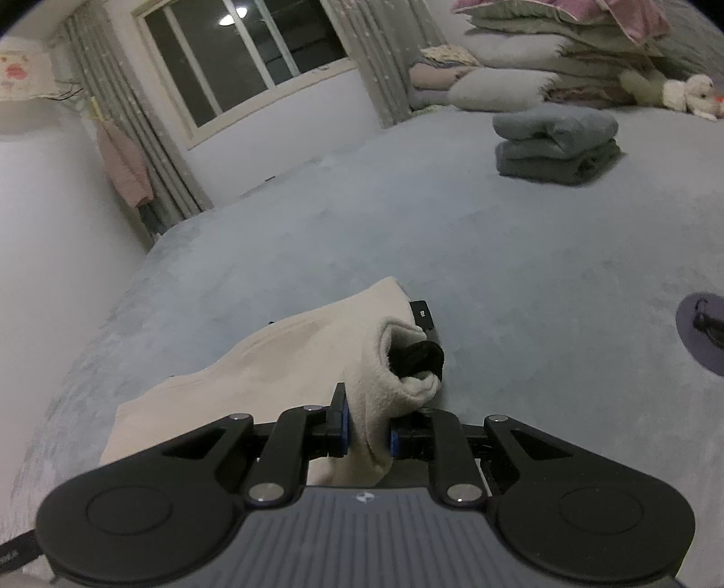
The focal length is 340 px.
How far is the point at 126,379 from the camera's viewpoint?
16.17 inches

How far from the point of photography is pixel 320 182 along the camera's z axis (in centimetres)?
83.9

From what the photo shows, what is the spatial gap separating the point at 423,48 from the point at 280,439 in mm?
2741

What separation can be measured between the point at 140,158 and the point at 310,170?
1599mm

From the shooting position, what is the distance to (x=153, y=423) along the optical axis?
255 mm

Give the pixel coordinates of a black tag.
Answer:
(423, 312)

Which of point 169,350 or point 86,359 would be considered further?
point 86,359

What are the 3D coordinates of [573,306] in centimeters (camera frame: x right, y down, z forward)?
(15.6, -0.7, 21.8)

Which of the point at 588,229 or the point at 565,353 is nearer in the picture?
the point at 565,353

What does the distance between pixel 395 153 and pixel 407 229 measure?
1.671 feet

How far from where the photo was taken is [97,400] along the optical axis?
401mm

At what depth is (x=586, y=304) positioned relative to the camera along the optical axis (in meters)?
0.212

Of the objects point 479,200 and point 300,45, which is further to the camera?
point 300,45

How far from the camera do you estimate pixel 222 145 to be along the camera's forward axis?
6.823ft

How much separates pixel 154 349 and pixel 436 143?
76.4 centimetres

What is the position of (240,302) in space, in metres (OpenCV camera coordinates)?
(-0.172, -0.018, 0.444)

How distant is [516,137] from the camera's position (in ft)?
1.265

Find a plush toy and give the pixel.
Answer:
(683,95)

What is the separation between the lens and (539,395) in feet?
0.586
